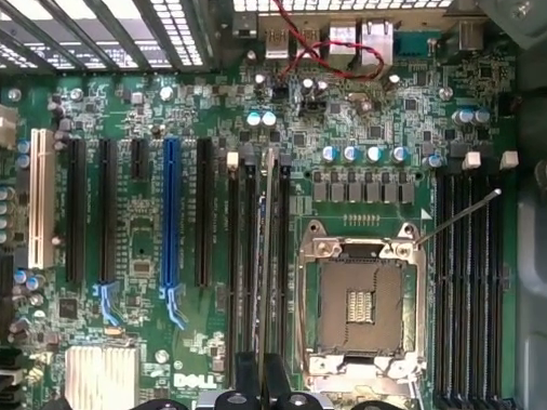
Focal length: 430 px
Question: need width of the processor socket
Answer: A grasp on the processor socket requires a jaw opening of about 0.077 metres.

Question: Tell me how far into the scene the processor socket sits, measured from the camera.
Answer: The processor socket is at a depth of 0.258 metres.

